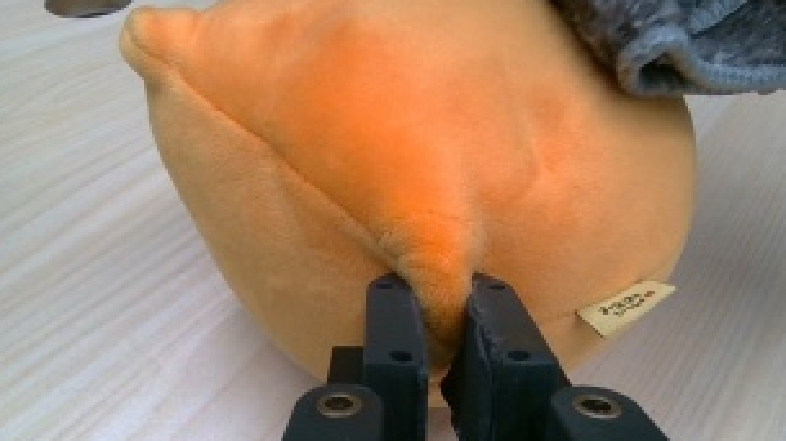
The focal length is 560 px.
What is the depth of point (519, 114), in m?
0.11
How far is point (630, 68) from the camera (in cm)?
11.2
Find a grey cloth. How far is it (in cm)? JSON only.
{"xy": [642, 29], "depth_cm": 12.1}
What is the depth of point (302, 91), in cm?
9.3
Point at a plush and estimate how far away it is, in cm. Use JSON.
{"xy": [400, 130], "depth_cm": 8.9}
